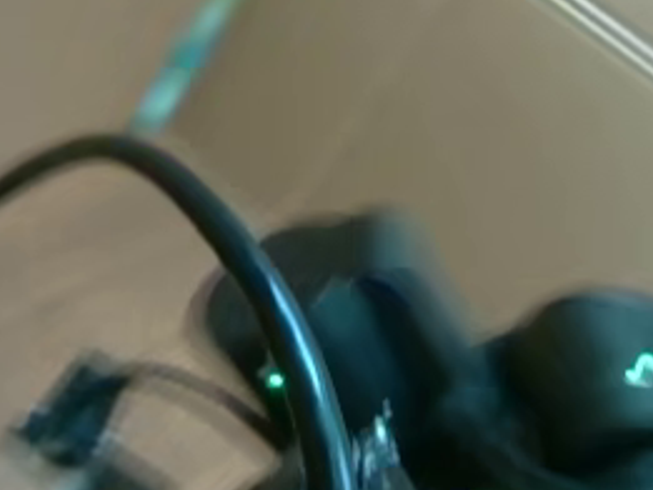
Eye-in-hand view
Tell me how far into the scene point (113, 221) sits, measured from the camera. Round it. 34 inches.
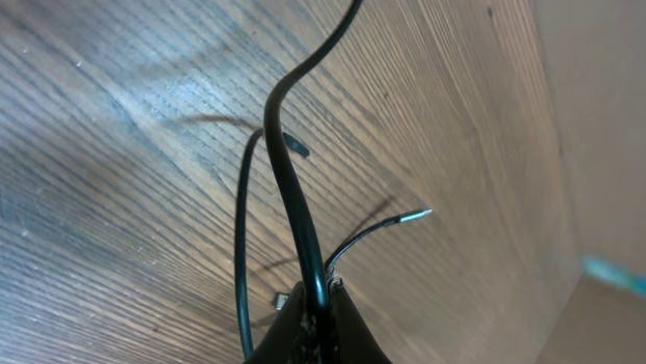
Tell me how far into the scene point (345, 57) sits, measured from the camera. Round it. 10 inches.
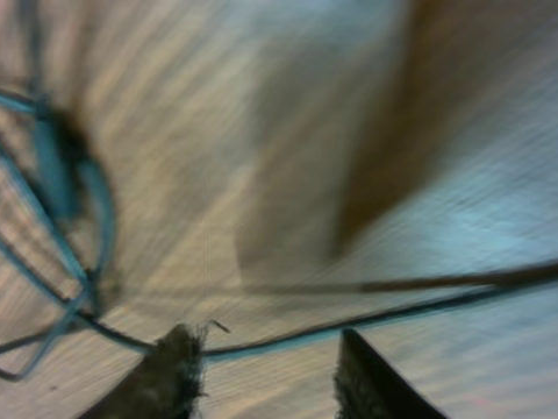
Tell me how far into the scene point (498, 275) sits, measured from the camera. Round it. 4 inches.
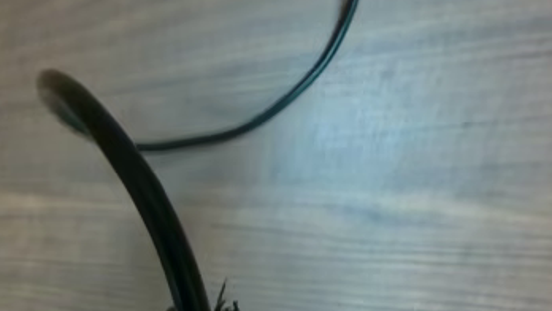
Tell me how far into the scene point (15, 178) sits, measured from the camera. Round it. 10 inches.
